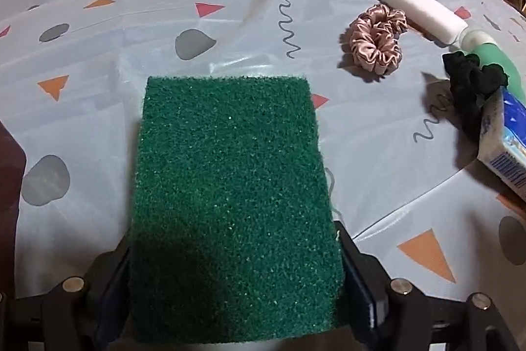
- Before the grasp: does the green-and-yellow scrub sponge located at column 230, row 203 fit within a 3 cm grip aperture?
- No.
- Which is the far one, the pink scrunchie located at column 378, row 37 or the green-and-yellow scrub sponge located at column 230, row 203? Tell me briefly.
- That's the pink scrunchie.
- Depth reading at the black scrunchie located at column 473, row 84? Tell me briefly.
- Roughly 14.0 cm from the viewpoint.
